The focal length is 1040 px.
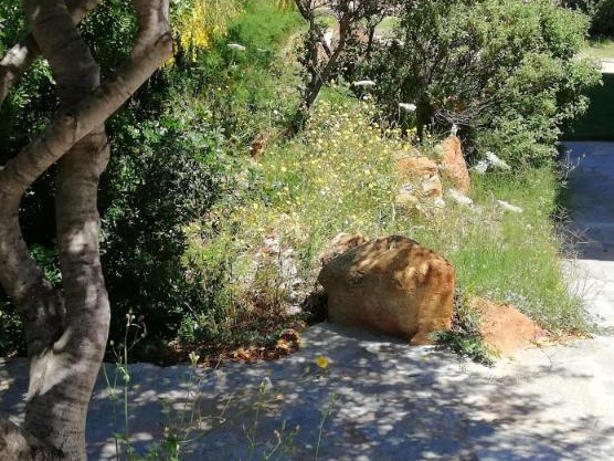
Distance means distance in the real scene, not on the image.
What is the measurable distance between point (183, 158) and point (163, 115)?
30 cm

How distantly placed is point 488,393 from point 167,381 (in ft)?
5.63

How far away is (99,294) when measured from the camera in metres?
3.08

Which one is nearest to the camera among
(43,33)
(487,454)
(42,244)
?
(43,33)

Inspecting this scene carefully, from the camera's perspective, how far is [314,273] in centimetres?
692

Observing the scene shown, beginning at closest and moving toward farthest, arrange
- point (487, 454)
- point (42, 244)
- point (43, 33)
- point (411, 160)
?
point (43, 33)
point (487, 454)
point (42, 244)
point (411, 160)

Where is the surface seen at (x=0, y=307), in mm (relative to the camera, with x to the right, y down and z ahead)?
(-1741, 438, 5921)

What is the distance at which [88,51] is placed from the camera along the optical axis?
3.14 meters

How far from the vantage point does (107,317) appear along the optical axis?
309cm

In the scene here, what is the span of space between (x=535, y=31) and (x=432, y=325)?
5247 mm

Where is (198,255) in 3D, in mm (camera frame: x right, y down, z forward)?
(-663, 153, 6342)

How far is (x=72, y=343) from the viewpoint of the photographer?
2.98m

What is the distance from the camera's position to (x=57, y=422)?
9.45 ft

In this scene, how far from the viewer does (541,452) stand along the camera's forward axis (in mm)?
4911

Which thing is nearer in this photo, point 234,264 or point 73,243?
point 73,243

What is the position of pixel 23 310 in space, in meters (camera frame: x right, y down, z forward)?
(-0.83, 0.23, 3.06)

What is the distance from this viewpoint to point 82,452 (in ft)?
9.70

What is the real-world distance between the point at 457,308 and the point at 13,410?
8.91 ft

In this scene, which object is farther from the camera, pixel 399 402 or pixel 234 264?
pixel 234 264

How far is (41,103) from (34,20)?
8.85ft

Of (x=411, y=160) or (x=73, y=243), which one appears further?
(x=411, y=160)

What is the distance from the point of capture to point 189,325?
20.2ft

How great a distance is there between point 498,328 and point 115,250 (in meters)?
2.33
